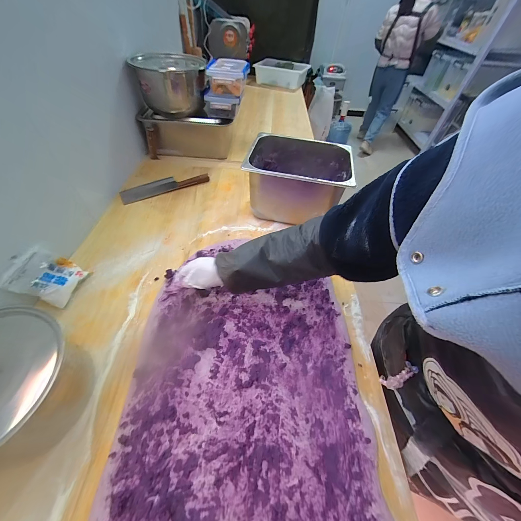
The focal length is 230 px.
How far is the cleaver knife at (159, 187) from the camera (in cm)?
88.7
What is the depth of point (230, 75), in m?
0.875
